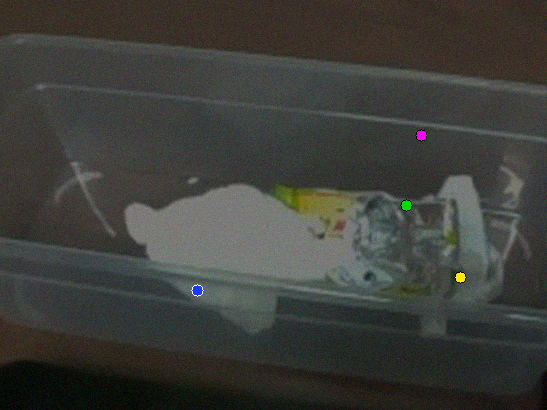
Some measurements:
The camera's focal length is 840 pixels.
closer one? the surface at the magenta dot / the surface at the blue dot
The surface at the blue dot.
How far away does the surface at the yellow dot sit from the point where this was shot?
Roughly 401 mm.
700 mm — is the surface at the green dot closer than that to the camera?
Yep.
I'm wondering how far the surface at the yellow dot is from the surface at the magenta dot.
Roughly 82 mm.
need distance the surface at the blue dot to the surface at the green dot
Roughly 120 mm.
